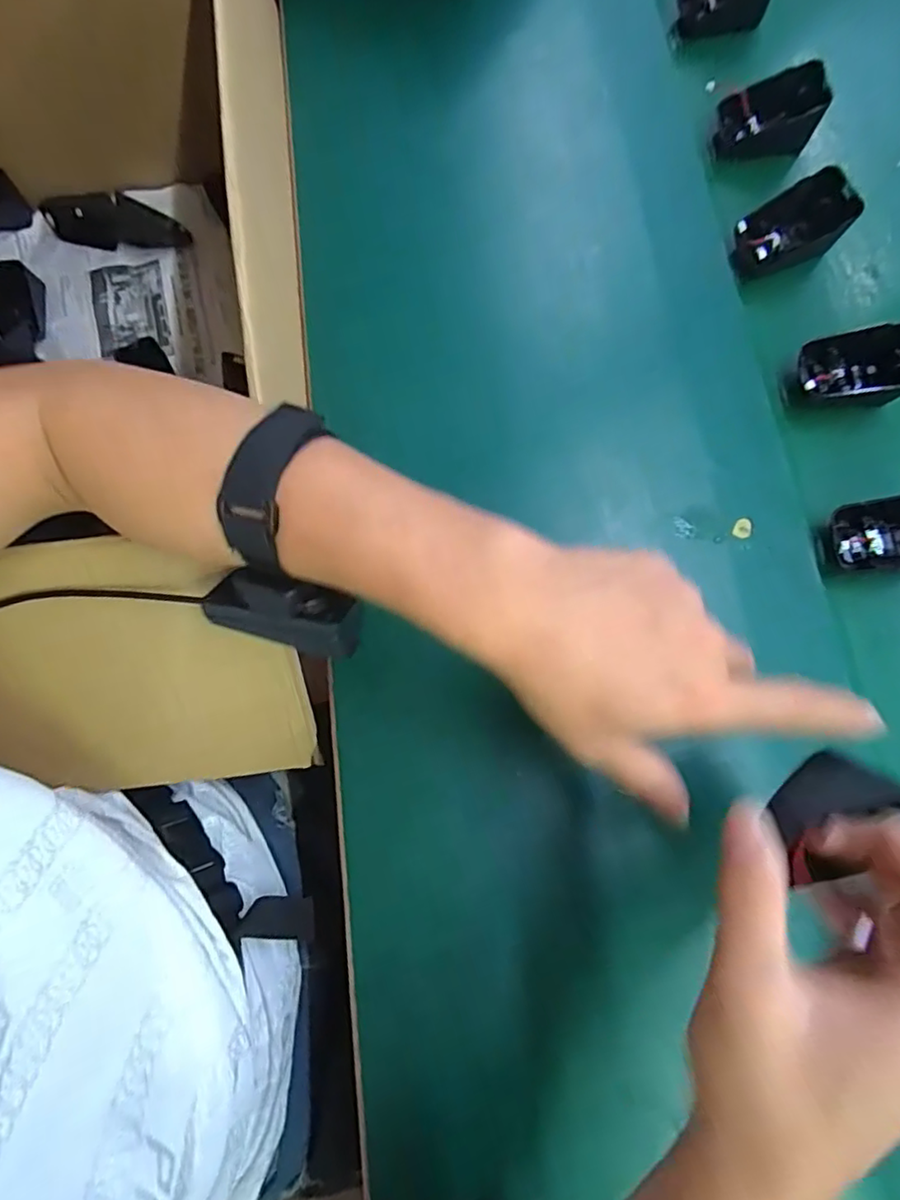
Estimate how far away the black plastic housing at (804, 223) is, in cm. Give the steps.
Endpoints: (732, 270), (854, 188)
Actual size ≈ 10.0 cm
Size in pixels = sqrt((854 - 732)^2 + (270 - 188)^2) = 147 px
Focal length ≈ 590 px
Depth = focal length * actual size / size in pixels = 590 * 10.0 / 147 = 40.1 cm
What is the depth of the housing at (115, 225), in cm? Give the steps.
Endpoints: (50, 227), (182, 225)
Actual size ≈ 13.5 cm
Size in pixels = sqrt((182 - 50)^2 + (227 - 225)^2) = 132 px
Depth = focal length * actual size / size in pixels = 590 * 13.5 / 132 = 60.3 cm
